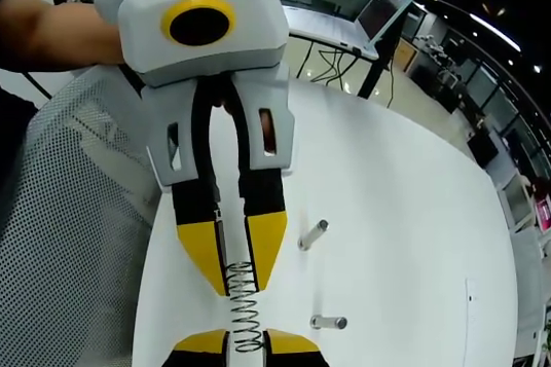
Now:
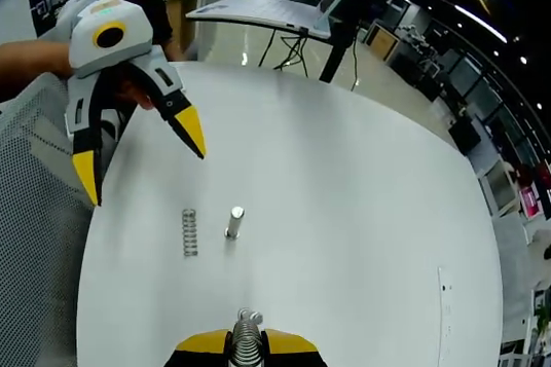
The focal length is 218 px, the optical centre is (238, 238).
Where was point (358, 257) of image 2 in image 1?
[405, 268]
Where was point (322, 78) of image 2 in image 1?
[360, 94]
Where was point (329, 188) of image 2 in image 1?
[380, 204]
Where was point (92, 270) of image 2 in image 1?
[157, 278]
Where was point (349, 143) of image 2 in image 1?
[392, 160]
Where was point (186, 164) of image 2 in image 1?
hidden
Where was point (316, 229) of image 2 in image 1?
[372, 242]
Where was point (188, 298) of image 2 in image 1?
[265, 307]
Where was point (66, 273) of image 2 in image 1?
[121, 280]
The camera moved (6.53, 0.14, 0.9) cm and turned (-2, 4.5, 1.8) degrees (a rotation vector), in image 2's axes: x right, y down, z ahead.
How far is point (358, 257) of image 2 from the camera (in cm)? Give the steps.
Same point in image 1: (405, 268)
Lens distortion: too large to triangulate
Depth by eye ≈ 26.0 cm
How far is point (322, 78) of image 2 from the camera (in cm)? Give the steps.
Same point in image 1: (360, 94)
Lens distortion: too large to triangulate
Depth by eye ≈ 47.1 cm
